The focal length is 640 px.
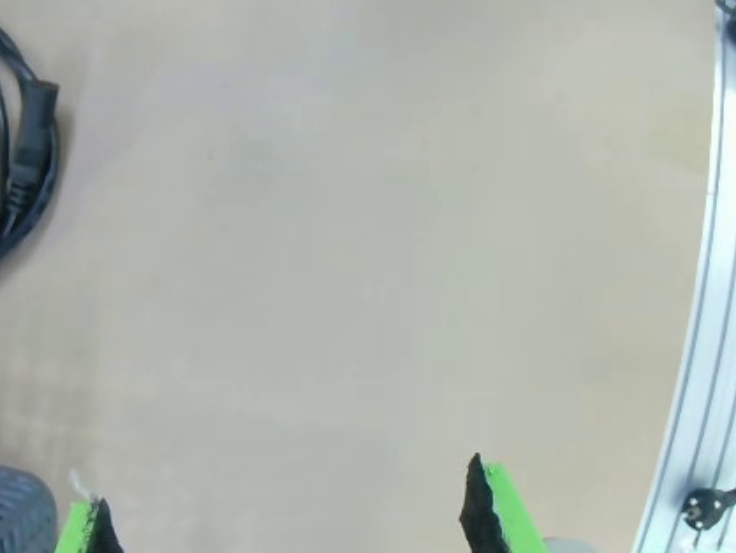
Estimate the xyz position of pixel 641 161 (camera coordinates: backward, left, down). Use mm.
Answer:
(-306, -141, -61)

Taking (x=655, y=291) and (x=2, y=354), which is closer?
(x=2, y=354)

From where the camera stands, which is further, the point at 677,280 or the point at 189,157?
the point at 677,280

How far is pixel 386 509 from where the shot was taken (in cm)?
29.7

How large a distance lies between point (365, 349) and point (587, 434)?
123 millimetres

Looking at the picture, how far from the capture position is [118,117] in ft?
0.917

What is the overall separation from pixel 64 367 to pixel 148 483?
0.230 ft

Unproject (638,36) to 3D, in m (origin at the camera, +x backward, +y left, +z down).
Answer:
(-0.305, -0.145, -0.129)

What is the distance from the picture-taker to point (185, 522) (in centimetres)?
28.7

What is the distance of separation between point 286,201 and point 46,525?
19.6cm

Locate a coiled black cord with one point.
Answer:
[23, 145]

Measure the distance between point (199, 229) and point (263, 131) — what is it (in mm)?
54

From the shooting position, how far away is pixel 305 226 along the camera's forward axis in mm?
290

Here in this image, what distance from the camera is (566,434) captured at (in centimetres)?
30.6

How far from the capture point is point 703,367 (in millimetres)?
470

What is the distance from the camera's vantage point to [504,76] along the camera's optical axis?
29.8cm

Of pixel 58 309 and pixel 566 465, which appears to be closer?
pixel 58 309

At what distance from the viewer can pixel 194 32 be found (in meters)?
0.282
